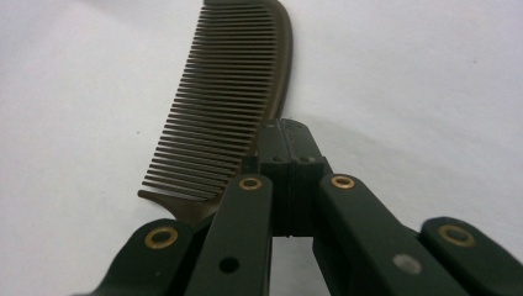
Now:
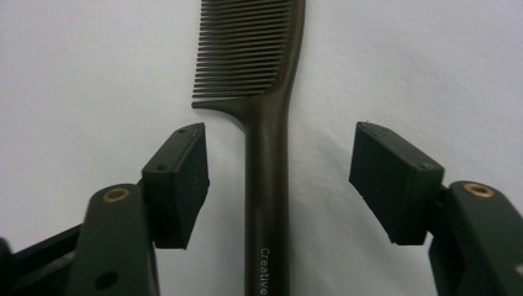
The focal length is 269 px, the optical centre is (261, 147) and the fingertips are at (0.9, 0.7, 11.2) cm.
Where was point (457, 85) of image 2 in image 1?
[415, 148]
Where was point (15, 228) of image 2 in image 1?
out of view
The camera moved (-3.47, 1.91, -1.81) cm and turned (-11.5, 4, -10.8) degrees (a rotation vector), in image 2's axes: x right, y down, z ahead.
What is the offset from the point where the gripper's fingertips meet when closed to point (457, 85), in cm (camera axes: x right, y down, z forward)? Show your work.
Match in image 1: (415, 148)
Lens distortion: small
Corrected for the turn = (415, 148) rotated by (11.5, -4, 10.8) degrees = (394, 121)
Parallax in x = 394 - 457 = -63 px
Pixels from centre = 394 - 261 = 133 px
Depth = (focal length * move right - pixels from centre * move ahead) / parallax = (269 * (-3.47) - 133 * (-1.81)) / (-63) = (-933.43 - (-240.73)) / (-63) = -692.7 / (-63) = 11.0 cm
Right of the camera = (x - centre x) * depth / focal length = (457 - 261) * 11.0 / 269 = 8.0 cm
Down from the camera = (y - centre y) * depth / focal length = (85 - 147) * 11.0 / 269 = -2.5 cm
From the fingertips = (right, down, depth) - fingertips = (8.0, -2.5, 11.0) - (0.9, 0.7, 11.2) = (7.1, -3.2, -0.2) cm
Is that point where the fingertips would close? no
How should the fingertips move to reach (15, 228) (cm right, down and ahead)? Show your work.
Match in image 1: out of view, so can't triangulate
Depth by eye: about 13.4 cm
Right of the camera = (x - centre x) * depth / focal length = (15 - 261) * 13.4 / 269 = -12.3 cm
Down from the camera = (y - centre y) * depth / focal length = (228 - 147) * 13.4 / 269 = 4.0 cm
From the fingertips = (right, down, depth) - fingertips = (-12.3, 4.0, 13.4) - (0.9, 0.7, 11.2) = (-13.2, 3.3, 2.2) cm
Is that point where the fingertips would close? no
